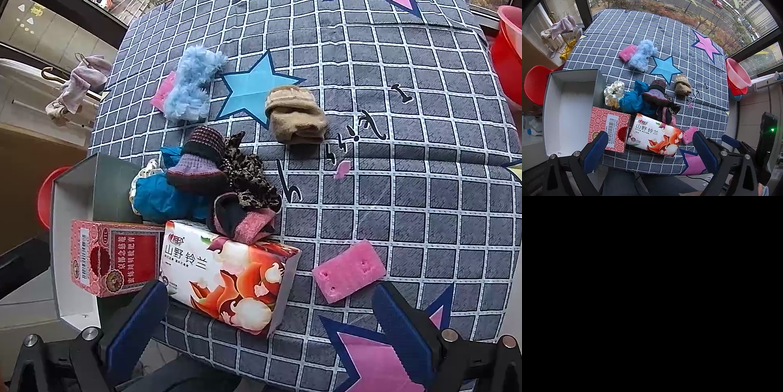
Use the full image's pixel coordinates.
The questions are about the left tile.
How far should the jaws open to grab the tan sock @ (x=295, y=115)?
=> 6.6 centimetres
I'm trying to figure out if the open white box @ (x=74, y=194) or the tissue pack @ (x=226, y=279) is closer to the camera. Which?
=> the tissue pack
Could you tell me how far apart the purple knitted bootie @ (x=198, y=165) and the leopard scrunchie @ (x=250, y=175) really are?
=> 5.5 centimetres
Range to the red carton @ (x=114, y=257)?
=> 21.8 centimetres
